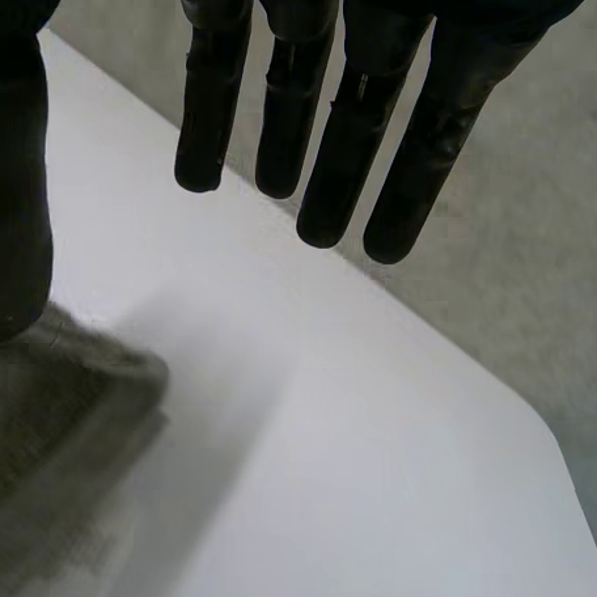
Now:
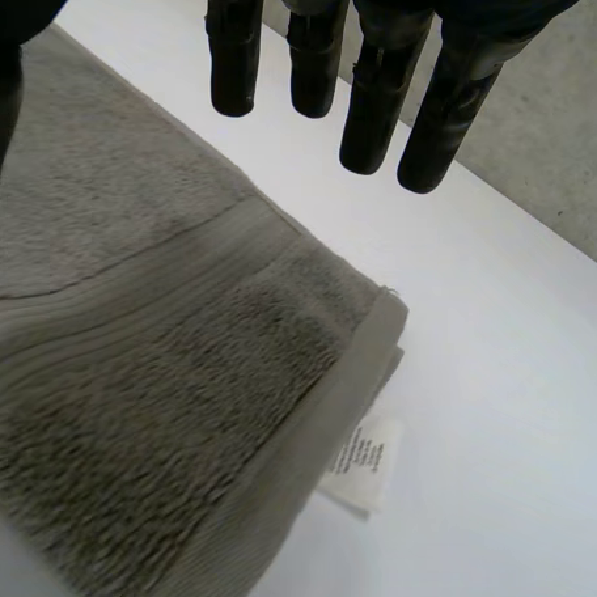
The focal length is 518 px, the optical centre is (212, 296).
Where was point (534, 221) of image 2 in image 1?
[352, 269]
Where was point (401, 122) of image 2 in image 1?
[230, 171]
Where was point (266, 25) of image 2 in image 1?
[98, 68]
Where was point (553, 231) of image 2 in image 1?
[370, 277]
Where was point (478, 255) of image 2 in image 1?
[286, 304]
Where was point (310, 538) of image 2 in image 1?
out of view
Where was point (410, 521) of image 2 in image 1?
out of view
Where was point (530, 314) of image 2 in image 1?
[332, 363]
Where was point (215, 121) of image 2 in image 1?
hidden
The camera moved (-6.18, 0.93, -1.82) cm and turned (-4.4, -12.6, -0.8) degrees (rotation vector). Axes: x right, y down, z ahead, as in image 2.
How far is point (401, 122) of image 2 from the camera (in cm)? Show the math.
In image 1: (230, 171)
Lens distortion: small
With the camera's turn undone = (230, 171) rotated by (4.4, 12.6, 0.8) degrees = (351, 124)
Disparity in x = 351 - 401 = -50 px
Pixels from centre = 351 - 212 = 139 px
Depth = (focal length × move right - pixels from centre × move ahead) / disparity = (518 × (-6.18) - 139 × (-1.82)) / (-50) = (-3201.24 - (-252.98)) / (-50) = -2948.26 / (-50) = 59.0 cm
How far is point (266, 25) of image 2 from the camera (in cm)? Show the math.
In image 1: (98, 68)
Lens distortion: small
With the camera's turn undone = (98, 68) rotated by (4.4, 12.6, 0.8) degrees = (215, 24)
Disparity in x = 215 - 266 = -51 px
Pixels from centre = 215 - 212 = 3 px
Depth = (focal length × move right - pixels from centre × move ahead) / disparity = (518 × (-6.18) - 3 × (-1.82)) / (-51) = (-3201.24 - (-5.46)) / (-51) = -3195.78 / (-51) = 62.7 cm
